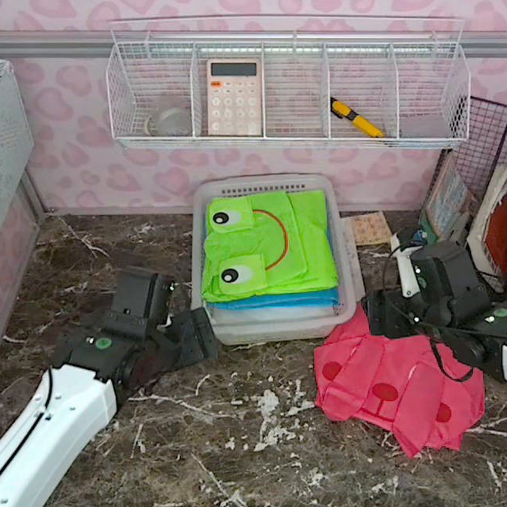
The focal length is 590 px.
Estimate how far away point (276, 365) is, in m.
1.002
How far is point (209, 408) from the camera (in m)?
0.951
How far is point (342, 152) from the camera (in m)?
1.175
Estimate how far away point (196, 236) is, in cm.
105.3
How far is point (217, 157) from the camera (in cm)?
118.0
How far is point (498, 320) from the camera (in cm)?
63.5
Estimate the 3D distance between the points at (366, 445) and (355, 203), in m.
0.549
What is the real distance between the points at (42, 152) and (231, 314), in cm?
52.2
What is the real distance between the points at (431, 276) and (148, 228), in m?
0.701
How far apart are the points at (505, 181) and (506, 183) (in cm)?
0.3
